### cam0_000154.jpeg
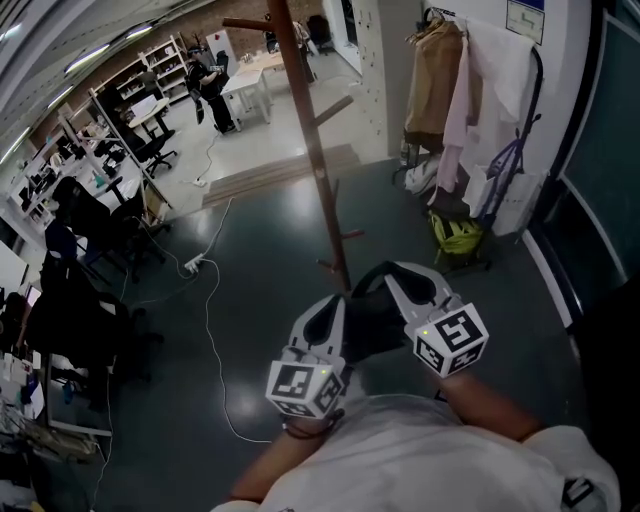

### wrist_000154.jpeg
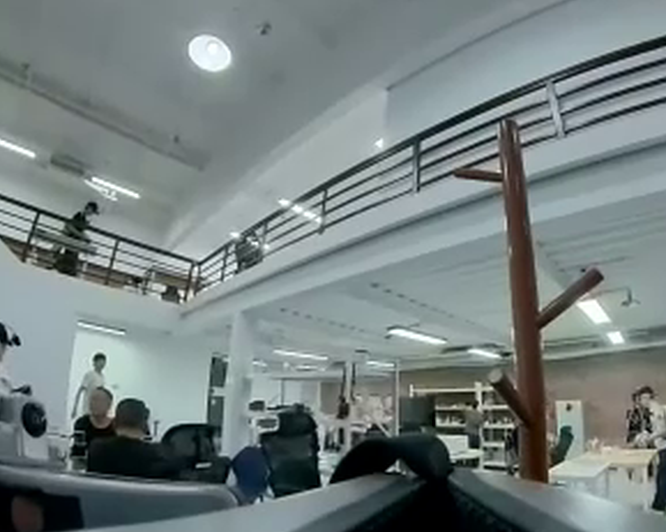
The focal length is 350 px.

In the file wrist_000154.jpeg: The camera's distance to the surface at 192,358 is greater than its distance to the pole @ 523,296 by 6.69 meters.
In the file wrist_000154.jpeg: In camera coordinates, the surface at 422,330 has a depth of 4.81 meters.
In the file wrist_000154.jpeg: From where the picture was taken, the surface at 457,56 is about 3.38 meters away.
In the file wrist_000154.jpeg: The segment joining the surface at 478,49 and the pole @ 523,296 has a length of 3.84 meters.
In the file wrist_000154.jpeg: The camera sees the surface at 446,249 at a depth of 2.36 meters.
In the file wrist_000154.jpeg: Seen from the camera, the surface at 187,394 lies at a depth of 6.77 meters.
